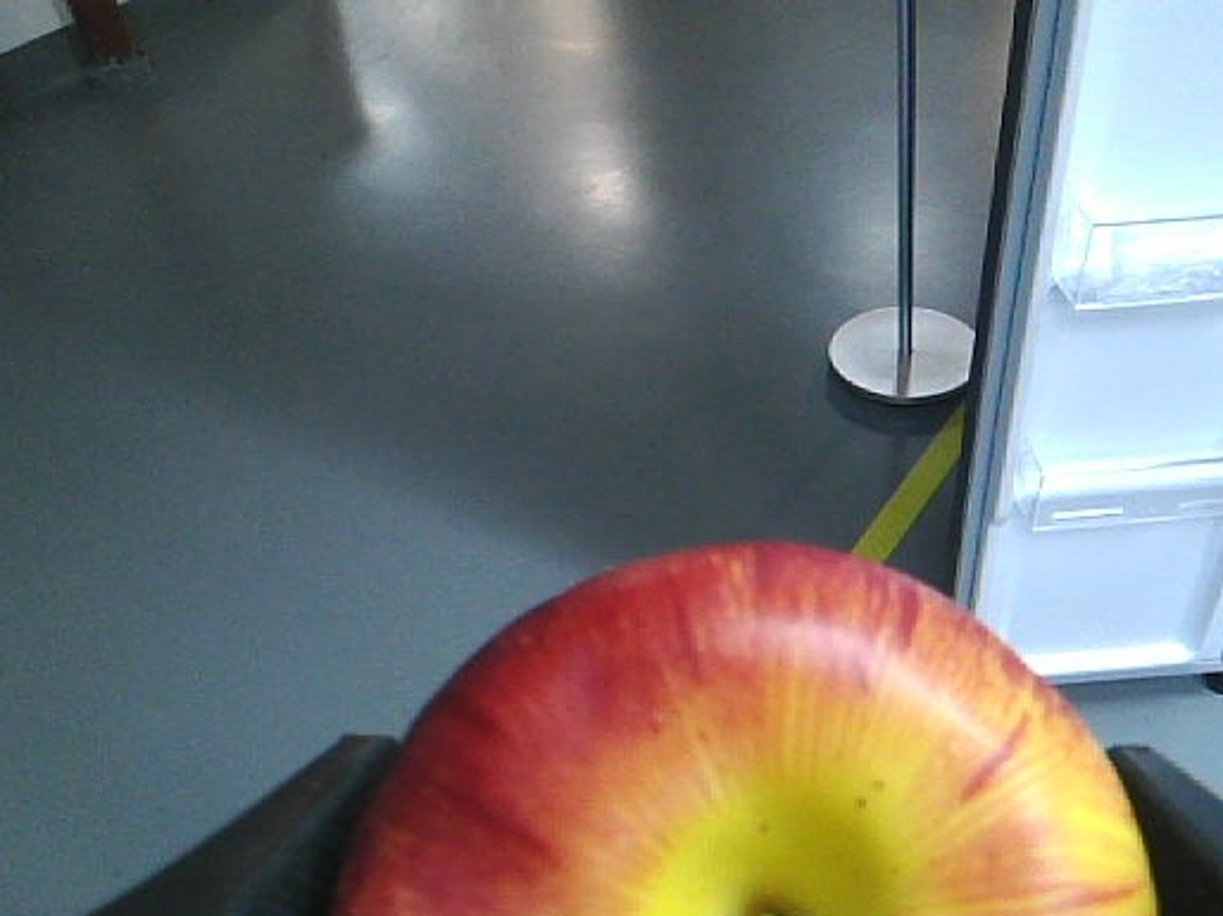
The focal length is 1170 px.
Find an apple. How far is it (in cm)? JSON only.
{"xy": [748, 855], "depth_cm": 9.4}
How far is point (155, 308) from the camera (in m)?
2.330
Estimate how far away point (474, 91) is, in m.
3.025
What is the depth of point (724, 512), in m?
1.835
